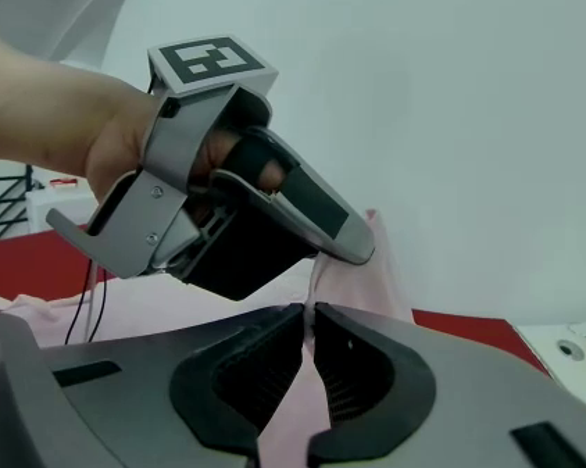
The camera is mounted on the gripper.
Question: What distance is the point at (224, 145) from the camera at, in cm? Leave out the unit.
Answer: 11.0

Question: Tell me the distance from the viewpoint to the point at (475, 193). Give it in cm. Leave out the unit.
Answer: 29.8

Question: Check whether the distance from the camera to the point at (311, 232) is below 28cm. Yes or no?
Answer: Yes.

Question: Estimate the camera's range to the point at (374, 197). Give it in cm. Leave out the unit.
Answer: 36.6

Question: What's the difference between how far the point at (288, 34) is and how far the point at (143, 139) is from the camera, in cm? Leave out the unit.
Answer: 24.8

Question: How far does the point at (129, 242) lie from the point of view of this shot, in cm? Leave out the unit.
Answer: 9.8

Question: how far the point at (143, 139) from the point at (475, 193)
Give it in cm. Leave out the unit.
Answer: 45.9

